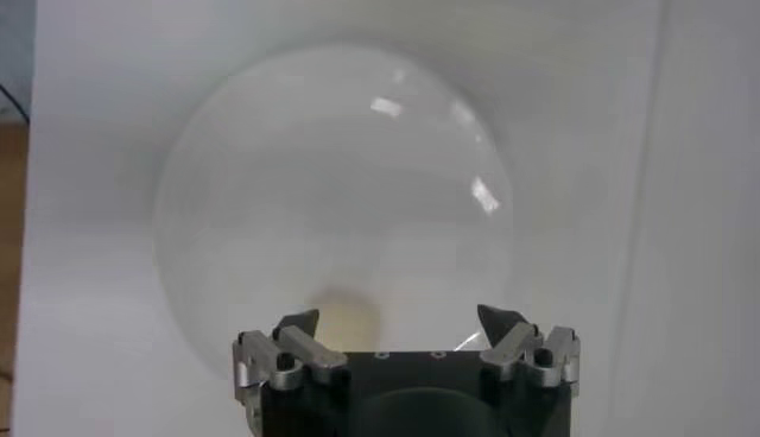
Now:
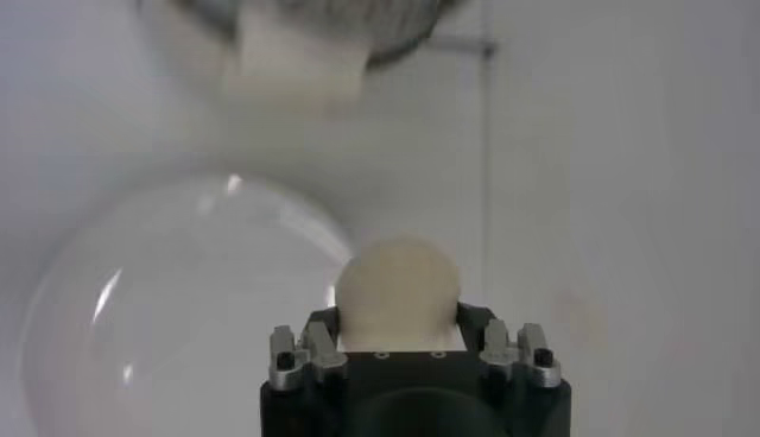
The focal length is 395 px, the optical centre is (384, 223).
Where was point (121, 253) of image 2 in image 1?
[257, 128]
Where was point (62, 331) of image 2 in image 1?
[195, 205]
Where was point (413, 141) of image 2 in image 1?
[579, 46]
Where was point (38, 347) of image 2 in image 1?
[173, 217]
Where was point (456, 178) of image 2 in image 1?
[621, 99]
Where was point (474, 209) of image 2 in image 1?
[635, 139]
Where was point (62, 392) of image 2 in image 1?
[192, 270]
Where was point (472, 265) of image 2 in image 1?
[623, 206]
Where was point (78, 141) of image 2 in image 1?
out of view
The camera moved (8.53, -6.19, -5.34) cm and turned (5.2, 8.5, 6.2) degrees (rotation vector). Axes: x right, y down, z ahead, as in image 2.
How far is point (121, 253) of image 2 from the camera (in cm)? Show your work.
Match in image 1: (257, 128)
Lens distortion: small
With the camera's turn undone = (257, 128) rotated by (-5.2, -8.5, -6.2) degrees = (183, 179)
Shift in y = 179 − 253 = -74 px
Pixels from centre = 179 − 223 = -44 px
Depth = (focal length × move down − pixels from centre × move ahead) / shift = (395 × (-6.19) − (-44) × (-5.34)) / (-74) = (-2445.05 − 234.96) / (-74) = -2680.01 / (-74) = 36.2 cm
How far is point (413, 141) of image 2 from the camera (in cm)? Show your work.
Match in image 1: (579, 46)
Lens distortion: small
With the camera's turn undone = (579, 46) rotated by (-5.2, -8.5, -6.2) degrees = (489, 81)
Shift in x = 489 − 413 = 76 px
Pixels from centre = 489 − 384 = 105 px
Depth = (focal length × move right − pixels from centre × move ahead) / shift = (395 × 8.53 − 105 × (-5.34)) / 76 = (3369.35 − (-560.7)) / 76 = 3930.05 / 76 = 51.7 cm
